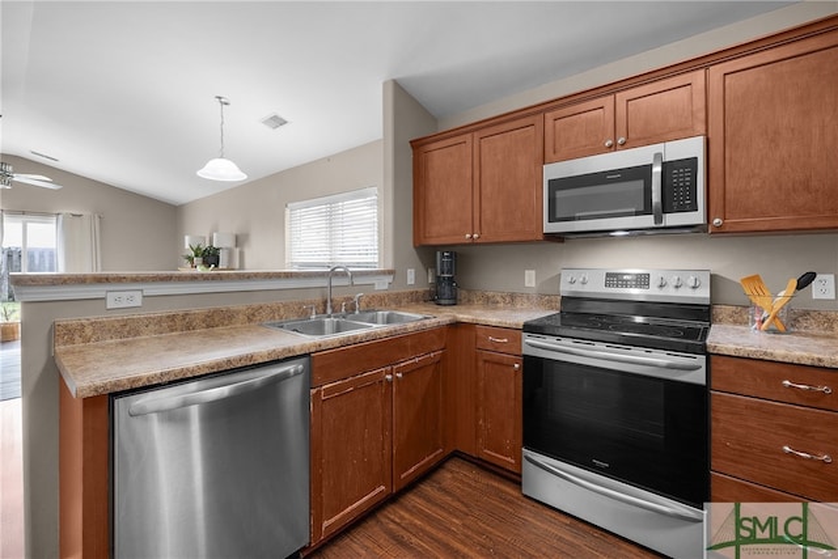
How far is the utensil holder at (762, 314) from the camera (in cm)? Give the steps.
Opposite edges: (748, 315), (792, 315)
Real size ≈ 19.7 cm
Size in the image = 792 − 748 = 44 px
Focal length ≈ 380 px
Depth = focal length × real size / size in the image = 380 × 19.7 / 44 = 170.1 cm
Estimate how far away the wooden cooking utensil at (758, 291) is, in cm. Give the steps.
Opposite edges: (745, 276), (768, 312)
Real size ≈ 19.7 cm
Size in the image = √((768 − 745)² + (312 − 276)²) = 43 px
Depth = focal length × real size / size in the image = 380 × 19.7 / 43 = 174.1 cm
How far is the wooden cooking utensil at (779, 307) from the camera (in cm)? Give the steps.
Opposite edges: (793, 278), (779, 331)
Real size ≈ 24.0 cm
Size in the image = √((793 − 779)² + (331 − 278)²) = 55 px
Depth = focal length × real size / size in the image = 380 × 24.0 / 55 = 165.8 cm
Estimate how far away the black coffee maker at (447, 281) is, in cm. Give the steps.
Opposite edges: (446, 250), (446, 305)
Real size ≈ 40.0 cm
Size in the image = 305 − 250 = 55 px
Depth = focal length × real size / size in the image = 380 × 40.0 / 55 = 276.4 cm
